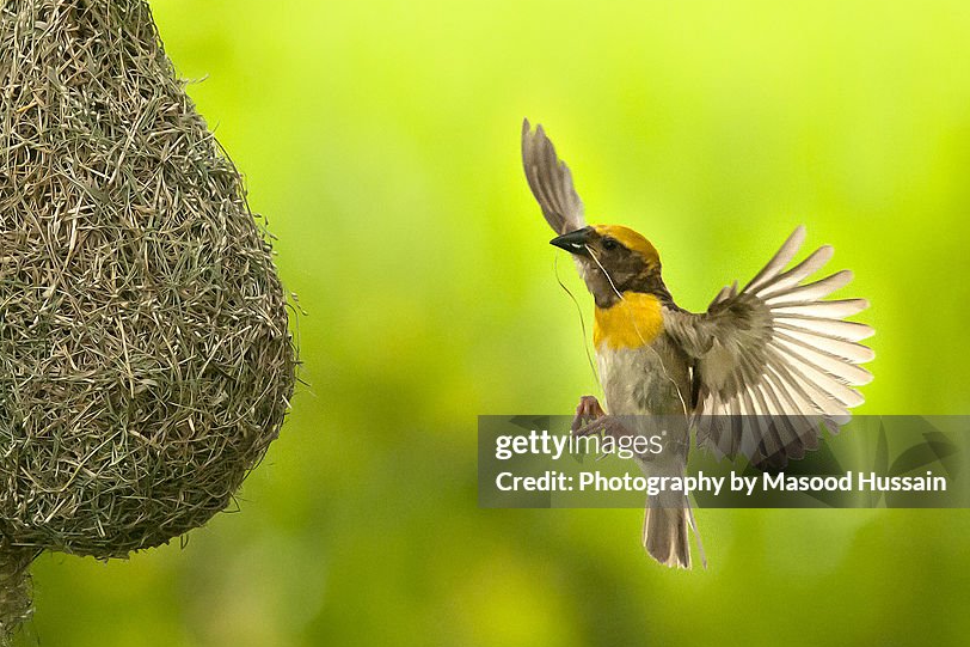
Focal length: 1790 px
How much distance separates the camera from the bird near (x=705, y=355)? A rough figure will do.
57 centimetres, roughly.
